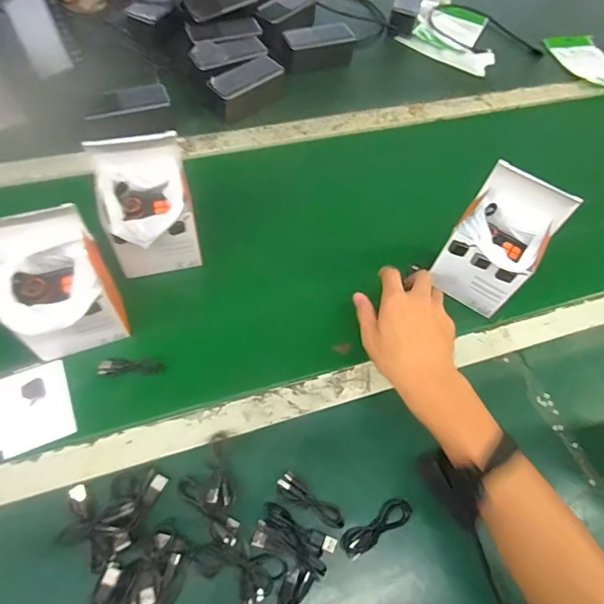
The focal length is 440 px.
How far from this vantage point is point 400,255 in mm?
606

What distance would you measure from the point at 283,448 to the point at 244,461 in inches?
1.65

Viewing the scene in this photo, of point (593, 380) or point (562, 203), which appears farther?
point (593, 380)

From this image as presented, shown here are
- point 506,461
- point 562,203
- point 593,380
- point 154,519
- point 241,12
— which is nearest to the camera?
point 506,461

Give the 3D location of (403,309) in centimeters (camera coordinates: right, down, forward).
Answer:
(10.1, 0.8, 44.2)

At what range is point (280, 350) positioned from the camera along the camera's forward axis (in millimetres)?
625

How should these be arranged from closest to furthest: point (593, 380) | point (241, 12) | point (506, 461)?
point (506, 461)
point (593, 380)
point (241, 12)

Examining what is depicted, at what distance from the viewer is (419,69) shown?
857mm

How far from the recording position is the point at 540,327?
57.3 cm

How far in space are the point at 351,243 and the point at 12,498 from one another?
0.480 m

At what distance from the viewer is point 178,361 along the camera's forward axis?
0.598 m

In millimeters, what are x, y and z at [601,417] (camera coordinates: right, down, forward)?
(352, 135, 525)

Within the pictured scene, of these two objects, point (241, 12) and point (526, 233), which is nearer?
point (526, 233)

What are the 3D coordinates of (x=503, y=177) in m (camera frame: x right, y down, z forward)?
(0.231, -0.142, 0.504)

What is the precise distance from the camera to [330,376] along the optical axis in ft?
1.684

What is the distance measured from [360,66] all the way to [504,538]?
0.828m

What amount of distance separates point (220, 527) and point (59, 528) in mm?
144

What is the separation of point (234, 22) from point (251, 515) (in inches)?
30.53

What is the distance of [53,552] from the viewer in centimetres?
39.2

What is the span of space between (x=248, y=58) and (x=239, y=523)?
690 millimetres

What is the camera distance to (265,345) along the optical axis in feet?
2.045

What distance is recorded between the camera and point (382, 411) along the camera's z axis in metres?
0.496
